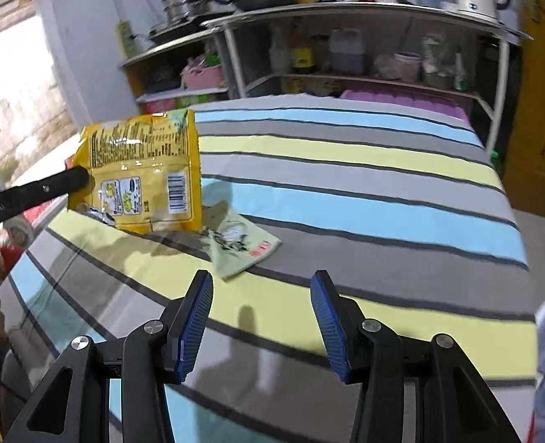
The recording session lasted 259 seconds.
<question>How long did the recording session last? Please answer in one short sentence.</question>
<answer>The recording session lasted 259 seconds.</answer>
<question>point x=215, y=139 or the spot located at x=241, y=246 nearer to camera</question>
<answer>the spot located at x=241, y=246</answer>
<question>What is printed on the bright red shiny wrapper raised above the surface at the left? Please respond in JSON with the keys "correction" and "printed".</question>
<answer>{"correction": "The shiny wrapper at the left is gold, not bright red.", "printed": "a barcode and blocks of text"}</answer>
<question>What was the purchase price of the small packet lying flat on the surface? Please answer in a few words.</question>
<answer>Cannot be determined from the photo.</answer>
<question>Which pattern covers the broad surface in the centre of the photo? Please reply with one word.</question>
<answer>Striped</answer>
<question>point x=73, y=182 vs point x=182, y=85, which is further away</question>
<answer>point x=182, y=85</answer>
<question>Of point x=221, y=108 and point x=354, y=134, which is a longer way from the camera?</question>
<answer>point x=221, y=108</answer>
<question>What is the depth value of point x=67, y=77?</question>
<answer>830 mm</answer>
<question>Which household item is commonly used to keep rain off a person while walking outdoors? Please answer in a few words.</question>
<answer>An umbrella.</answer>
